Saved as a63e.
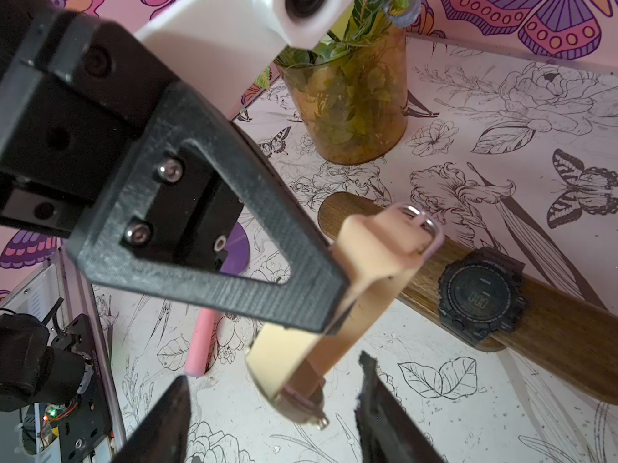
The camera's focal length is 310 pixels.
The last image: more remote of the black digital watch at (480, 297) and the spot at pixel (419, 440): the black digital watch at (480, 297)
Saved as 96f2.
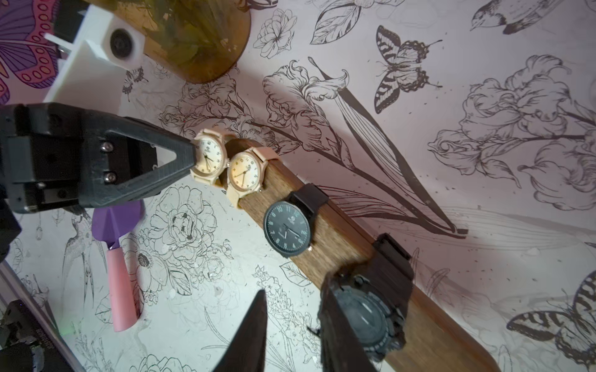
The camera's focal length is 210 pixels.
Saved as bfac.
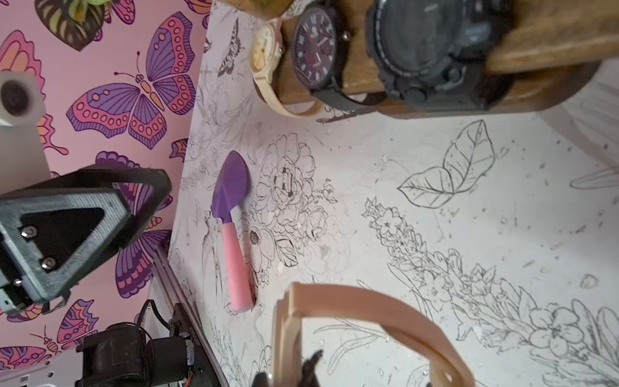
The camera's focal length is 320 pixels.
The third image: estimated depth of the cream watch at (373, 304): 9 centimeters
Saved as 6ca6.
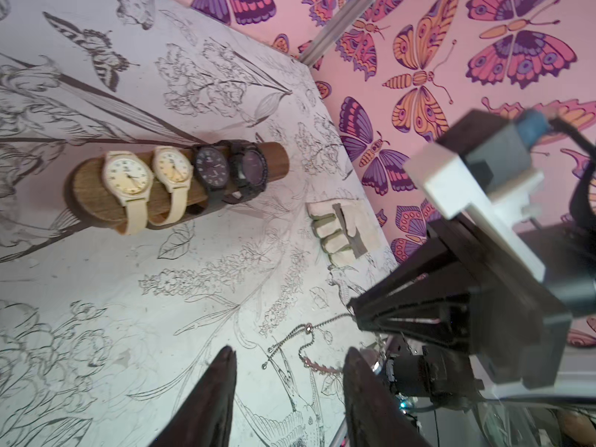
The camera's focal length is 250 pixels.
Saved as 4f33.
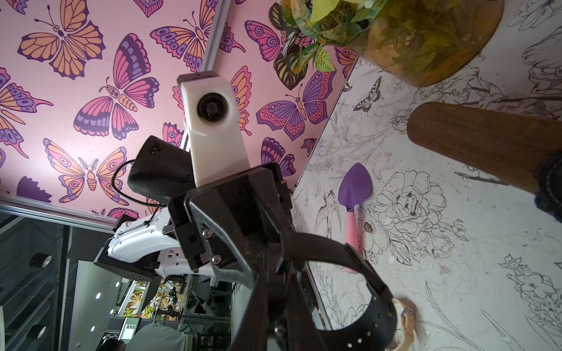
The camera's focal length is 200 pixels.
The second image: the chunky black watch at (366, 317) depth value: 13 centimeters
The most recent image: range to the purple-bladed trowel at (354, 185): 41 centimeters
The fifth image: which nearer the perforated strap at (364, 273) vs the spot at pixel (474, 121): the perforated strap at (364, 273)
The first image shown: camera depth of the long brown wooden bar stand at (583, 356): 22 centimeters
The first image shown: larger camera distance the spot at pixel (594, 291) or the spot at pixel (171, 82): the spot at pixel (594, 291)
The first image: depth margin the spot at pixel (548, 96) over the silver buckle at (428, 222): 31 centimeters
